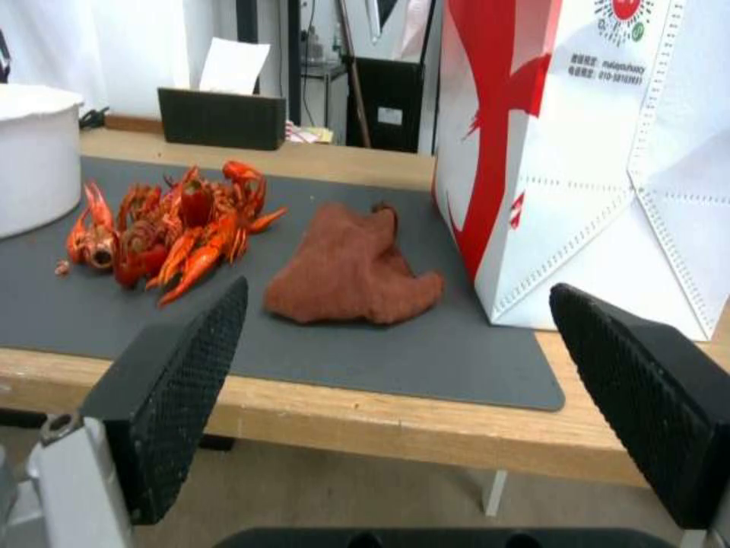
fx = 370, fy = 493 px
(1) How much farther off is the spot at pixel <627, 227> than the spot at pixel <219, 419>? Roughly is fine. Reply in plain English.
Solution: The front-to-back separation from the spot at pixel <219, 419> back to the spot at pixel <627, 227> is 0.06 meters.
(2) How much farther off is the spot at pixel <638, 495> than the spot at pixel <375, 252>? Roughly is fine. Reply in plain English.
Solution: The front-to-back separation from the spot at pixel <375, 252> back to the spot at pixel <638, 495> is 0.80 meters.
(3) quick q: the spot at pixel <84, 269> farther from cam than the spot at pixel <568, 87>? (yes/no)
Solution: Yes
